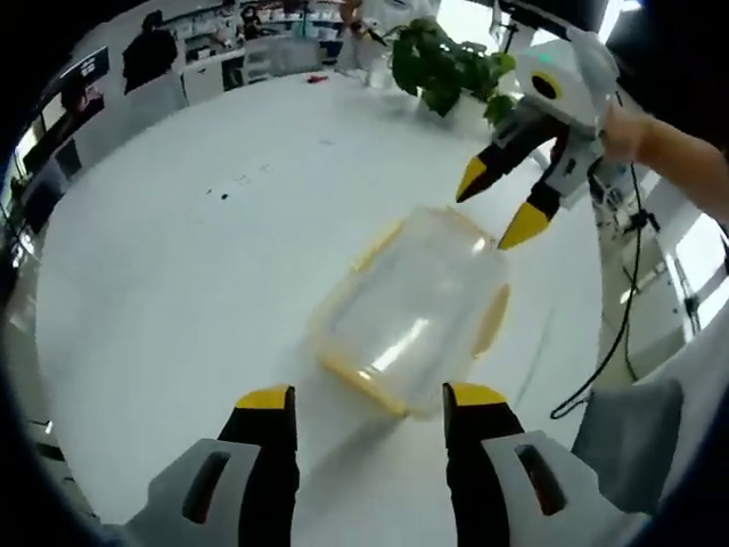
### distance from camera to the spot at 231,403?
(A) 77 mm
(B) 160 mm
(B)

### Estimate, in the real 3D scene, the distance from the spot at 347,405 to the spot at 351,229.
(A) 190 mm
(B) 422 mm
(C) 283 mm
(A)

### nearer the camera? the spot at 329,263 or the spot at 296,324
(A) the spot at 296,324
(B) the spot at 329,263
(A)

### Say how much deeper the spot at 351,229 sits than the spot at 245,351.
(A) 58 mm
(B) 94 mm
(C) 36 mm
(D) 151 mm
(B)

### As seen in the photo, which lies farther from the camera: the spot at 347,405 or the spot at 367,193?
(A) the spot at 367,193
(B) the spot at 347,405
(A)

